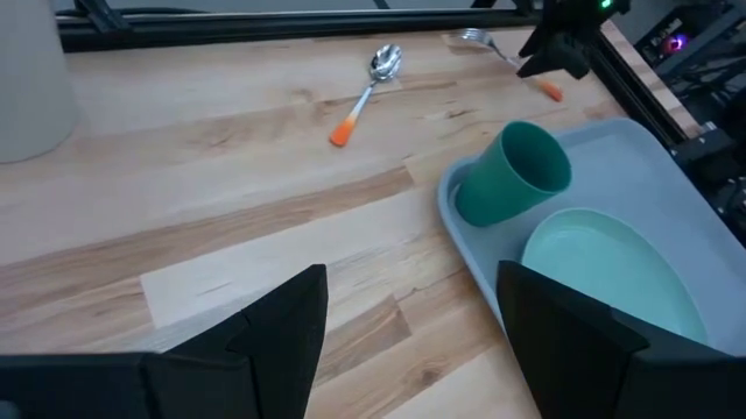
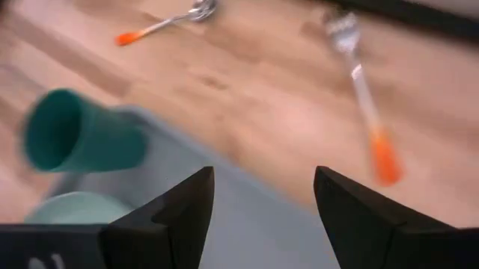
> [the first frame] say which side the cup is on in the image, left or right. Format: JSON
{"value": "right"}
